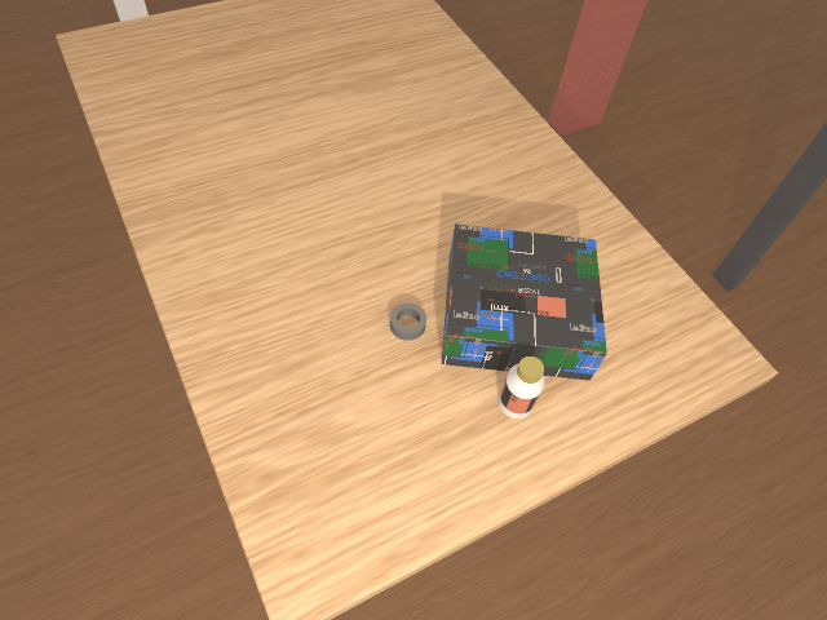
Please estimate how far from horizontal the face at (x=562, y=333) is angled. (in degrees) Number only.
0
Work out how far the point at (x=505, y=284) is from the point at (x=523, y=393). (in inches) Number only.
6.2
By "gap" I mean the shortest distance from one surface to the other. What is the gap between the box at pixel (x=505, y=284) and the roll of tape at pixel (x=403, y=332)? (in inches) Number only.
1.0
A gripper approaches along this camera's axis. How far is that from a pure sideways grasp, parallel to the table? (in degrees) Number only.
55
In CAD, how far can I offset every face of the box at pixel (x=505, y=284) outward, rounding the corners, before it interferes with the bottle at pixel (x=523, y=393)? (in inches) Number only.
0.9
